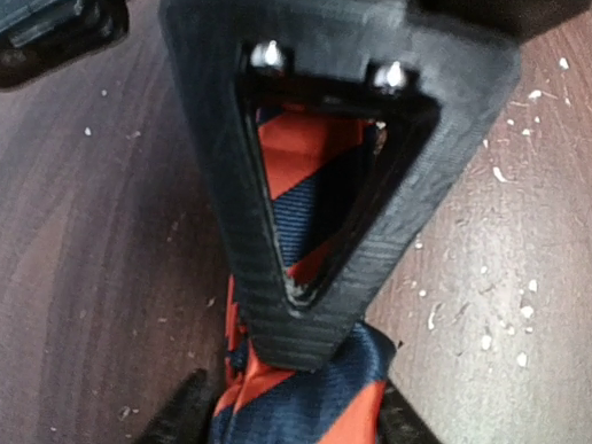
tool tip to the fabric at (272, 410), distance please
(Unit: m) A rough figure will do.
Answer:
0.02 m
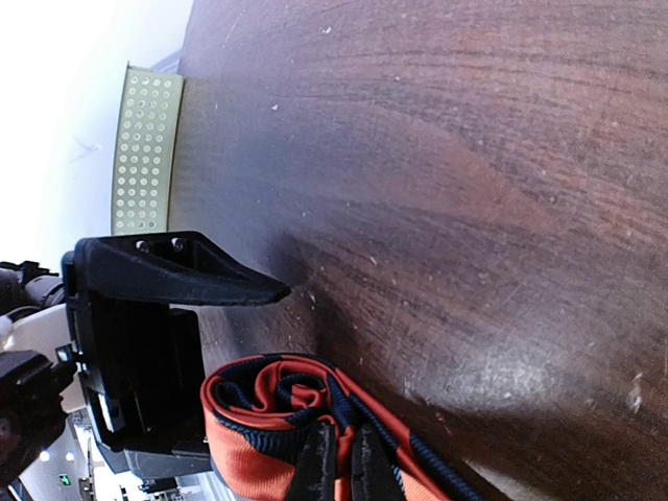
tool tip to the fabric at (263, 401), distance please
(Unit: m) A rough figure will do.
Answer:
0.03 m
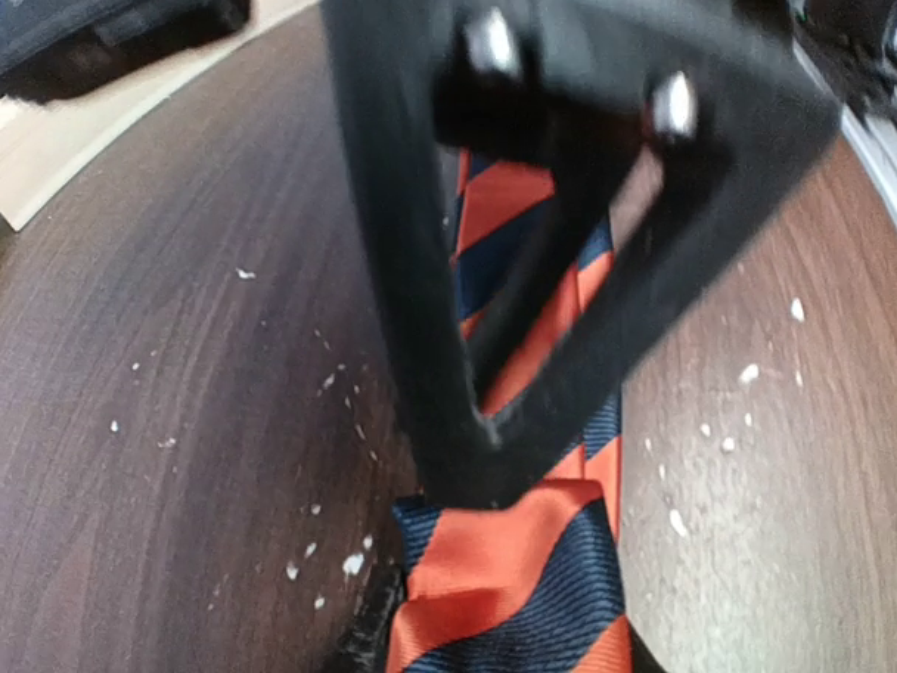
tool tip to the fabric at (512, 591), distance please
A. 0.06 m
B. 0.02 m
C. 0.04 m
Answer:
B
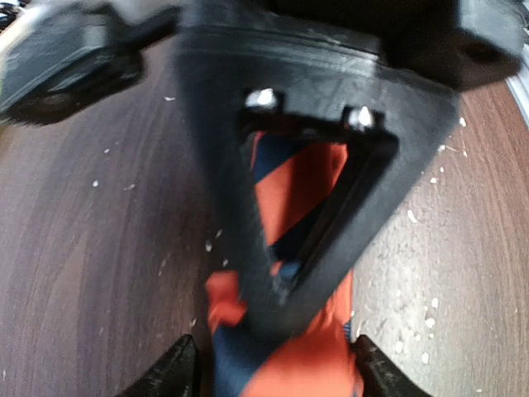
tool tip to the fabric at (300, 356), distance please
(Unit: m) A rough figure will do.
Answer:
0.02 m
